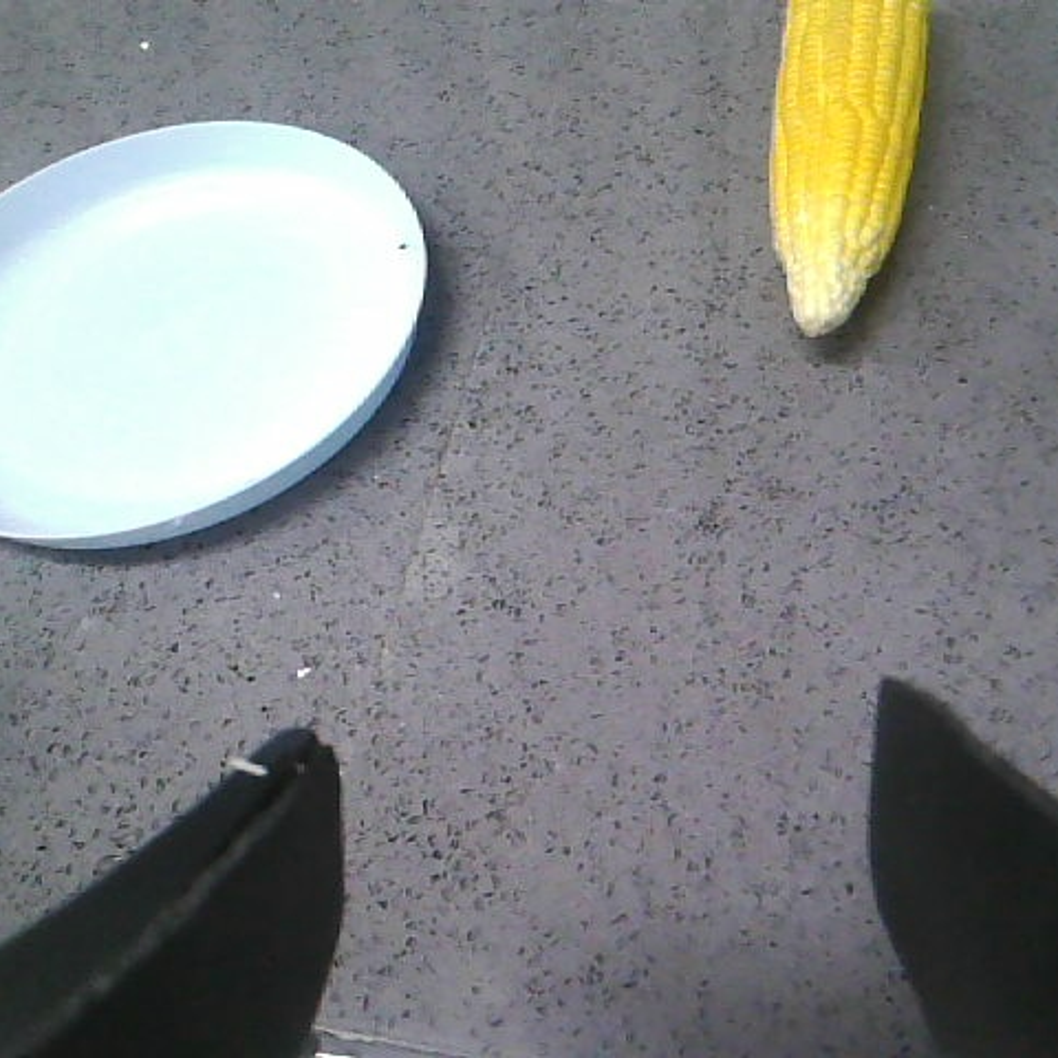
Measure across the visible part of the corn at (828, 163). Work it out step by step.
Physical size ~ 4.5 cm
Edges: (769, 156), (911, 174)
Size in pixels = sqrt((911 - 769)**2 + (174 - 156)**2) = 143 px
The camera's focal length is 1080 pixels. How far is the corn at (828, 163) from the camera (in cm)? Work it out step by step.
Depth = focal length * physical size / size in pixels = 1080 * 4.5 / 143 = 34.0 cm
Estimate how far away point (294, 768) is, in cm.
10.1
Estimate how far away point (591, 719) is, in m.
0.284
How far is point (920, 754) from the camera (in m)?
0.102
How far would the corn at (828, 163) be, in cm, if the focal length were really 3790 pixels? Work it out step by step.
Depth = focal length * physical size / size in pixels = 3790 * 4.5 / 143 = 119.3 cm
